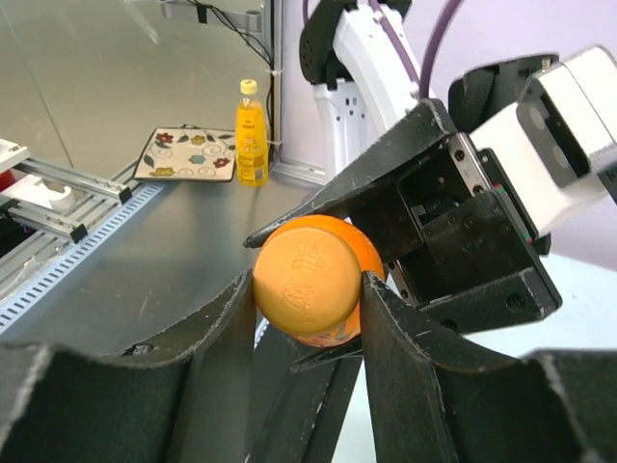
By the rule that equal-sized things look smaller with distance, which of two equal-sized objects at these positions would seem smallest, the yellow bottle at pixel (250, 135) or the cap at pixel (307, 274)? the yellow bottle
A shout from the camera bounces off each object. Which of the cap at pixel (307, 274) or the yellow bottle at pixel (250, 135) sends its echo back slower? the yellow bottle
